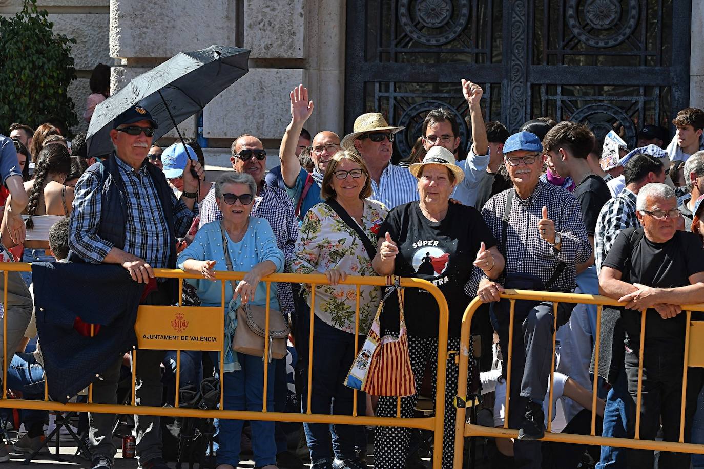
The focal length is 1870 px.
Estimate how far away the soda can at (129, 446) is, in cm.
1146.9
